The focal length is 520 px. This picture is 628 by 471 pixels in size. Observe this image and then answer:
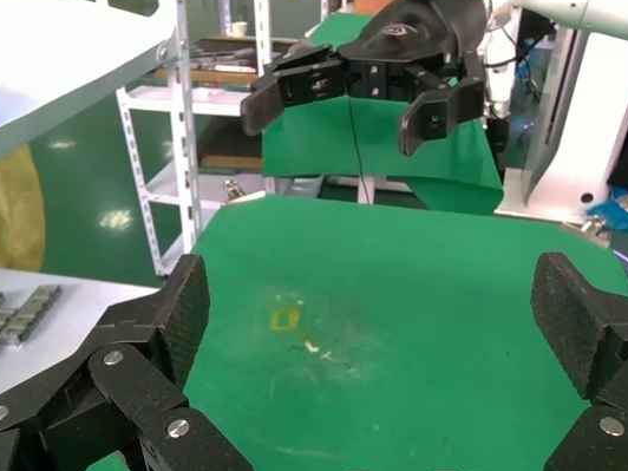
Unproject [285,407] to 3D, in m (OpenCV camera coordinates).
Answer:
(-0.027, 0.162, 0.483)

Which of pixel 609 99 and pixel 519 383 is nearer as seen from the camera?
pixel 519 383

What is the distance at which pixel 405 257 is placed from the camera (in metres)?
0.697

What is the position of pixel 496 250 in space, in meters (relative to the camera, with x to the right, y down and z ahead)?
(0.259, 0.022, 0.718)

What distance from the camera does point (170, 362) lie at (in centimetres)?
12.2

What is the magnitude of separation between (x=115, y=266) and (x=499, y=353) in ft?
5.498

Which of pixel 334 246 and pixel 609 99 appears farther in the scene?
pixel 609 99

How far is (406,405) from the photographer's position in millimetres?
489

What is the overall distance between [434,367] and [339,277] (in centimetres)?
17.7

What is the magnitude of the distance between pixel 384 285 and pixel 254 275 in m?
0.164

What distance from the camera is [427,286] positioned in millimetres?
645

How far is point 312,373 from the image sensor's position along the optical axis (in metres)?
0.520

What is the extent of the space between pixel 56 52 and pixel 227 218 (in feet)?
1.013

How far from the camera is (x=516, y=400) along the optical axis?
1.629 ft

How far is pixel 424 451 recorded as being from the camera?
1.465ft

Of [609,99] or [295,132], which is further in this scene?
[609,99]

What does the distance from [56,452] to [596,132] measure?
2011 millimetres

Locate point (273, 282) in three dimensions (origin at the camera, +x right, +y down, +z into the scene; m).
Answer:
(-0.050, 0.059, 0.641)

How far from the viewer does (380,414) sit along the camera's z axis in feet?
1.572

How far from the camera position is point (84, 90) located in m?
0.509

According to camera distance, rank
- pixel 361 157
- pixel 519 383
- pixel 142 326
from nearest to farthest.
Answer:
pixel 142 326
pixel 519 383
pixel 361 157

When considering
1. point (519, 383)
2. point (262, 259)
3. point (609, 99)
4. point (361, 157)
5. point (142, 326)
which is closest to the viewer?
point (142, 326)

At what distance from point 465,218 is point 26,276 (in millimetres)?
686
